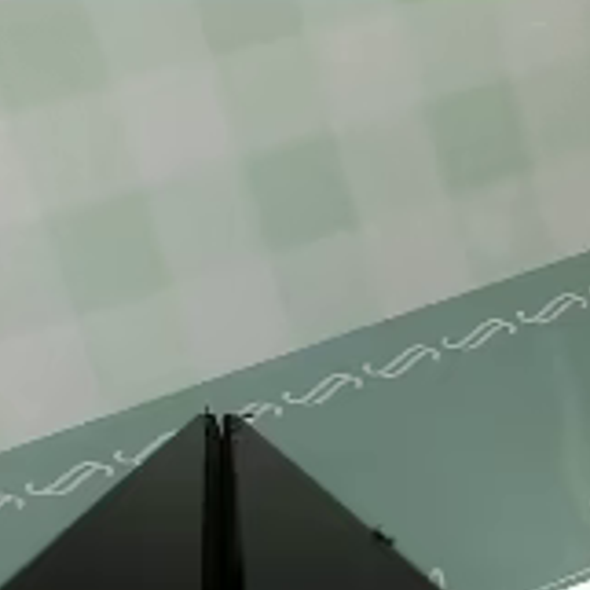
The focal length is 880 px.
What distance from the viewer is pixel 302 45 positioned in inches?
13.57

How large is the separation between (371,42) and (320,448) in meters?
0.163

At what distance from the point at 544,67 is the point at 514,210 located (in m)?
0.060

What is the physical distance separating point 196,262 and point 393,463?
115 millimetres

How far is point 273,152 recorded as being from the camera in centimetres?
34.4

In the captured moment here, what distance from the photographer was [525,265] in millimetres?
374

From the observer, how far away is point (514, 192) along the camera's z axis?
1.220 ft

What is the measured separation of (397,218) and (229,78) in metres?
0.087

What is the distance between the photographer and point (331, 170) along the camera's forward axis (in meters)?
0.351

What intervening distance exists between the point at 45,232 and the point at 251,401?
0.102 meters

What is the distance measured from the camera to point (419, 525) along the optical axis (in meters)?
0.364

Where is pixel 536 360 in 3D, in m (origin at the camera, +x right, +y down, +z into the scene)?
(0.101, 0.028, 0.376)

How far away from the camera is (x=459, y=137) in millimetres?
364

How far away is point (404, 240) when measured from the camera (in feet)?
1.180

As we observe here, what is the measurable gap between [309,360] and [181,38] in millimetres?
134

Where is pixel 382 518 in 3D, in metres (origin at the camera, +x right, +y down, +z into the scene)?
(0.036, 0.091, 0.360)

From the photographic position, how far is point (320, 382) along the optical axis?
0.352 m

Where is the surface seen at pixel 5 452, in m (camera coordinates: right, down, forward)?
(-0.108, 0.059, 0.321)
